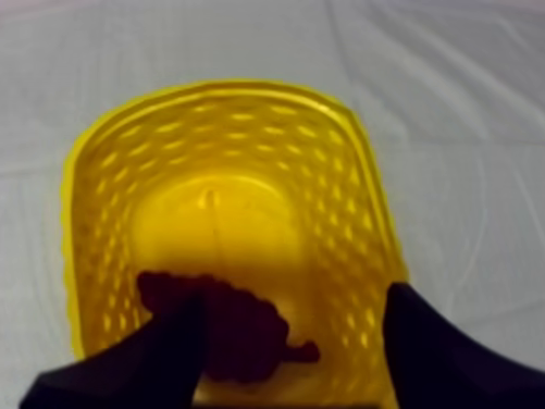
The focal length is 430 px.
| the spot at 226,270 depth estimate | 308 millimeters |
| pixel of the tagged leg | not in the image |
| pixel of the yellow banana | not in the image |
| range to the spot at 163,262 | 303 millimeters |
